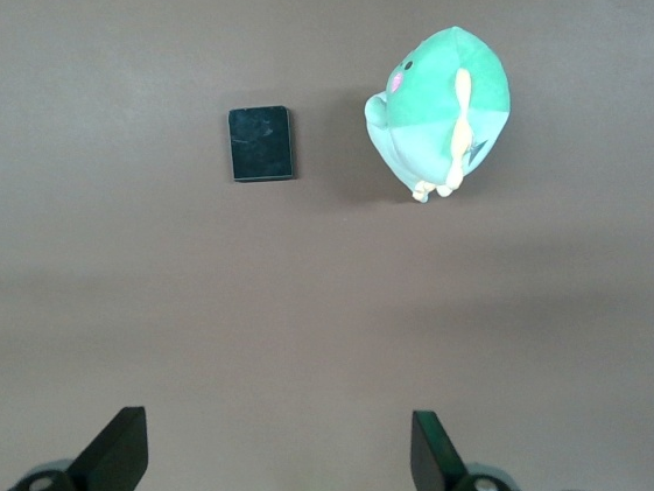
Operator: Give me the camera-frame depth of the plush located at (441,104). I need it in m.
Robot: 0.364 meters
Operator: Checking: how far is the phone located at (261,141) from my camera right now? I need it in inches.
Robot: 21.1 inches
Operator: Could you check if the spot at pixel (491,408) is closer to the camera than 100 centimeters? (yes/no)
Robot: yes
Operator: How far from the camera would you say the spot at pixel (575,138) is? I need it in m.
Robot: 0.539 meters
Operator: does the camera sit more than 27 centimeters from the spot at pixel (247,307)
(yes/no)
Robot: yes
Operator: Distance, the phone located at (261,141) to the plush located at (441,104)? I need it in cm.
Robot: 24.2 centimeters
